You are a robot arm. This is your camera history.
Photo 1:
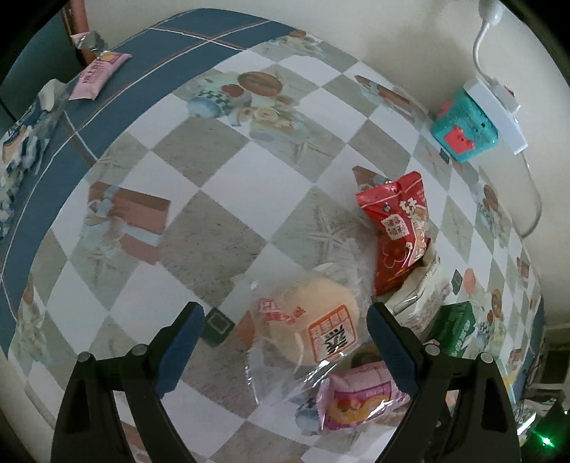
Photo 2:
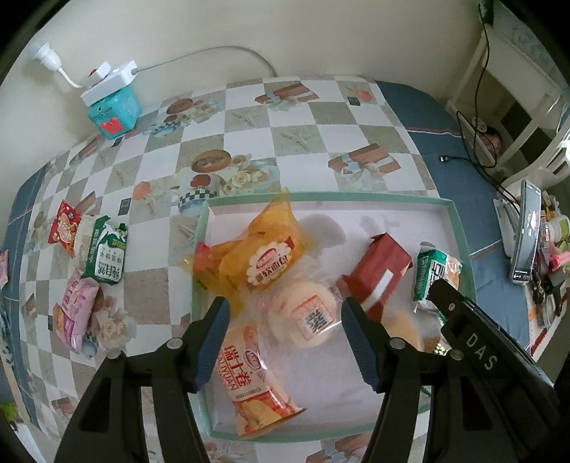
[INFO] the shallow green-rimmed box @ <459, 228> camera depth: 198 mm
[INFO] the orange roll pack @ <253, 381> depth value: 140 mm
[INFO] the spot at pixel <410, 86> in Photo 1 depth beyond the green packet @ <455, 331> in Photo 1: 101 mm
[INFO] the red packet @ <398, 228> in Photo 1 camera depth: 134 mm
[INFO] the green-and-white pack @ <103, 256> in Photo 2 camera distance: 176 mm
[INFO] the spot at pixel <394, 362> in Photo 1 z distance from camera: 74 mm
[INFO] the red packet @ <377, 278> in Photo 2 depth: 178 mm
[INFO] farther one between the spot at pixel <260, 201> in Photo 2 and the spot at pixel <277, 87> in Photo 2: The spot at pixel <277, 87> in Photo 2
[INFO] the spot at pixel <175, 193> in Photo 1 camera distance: 148 mm
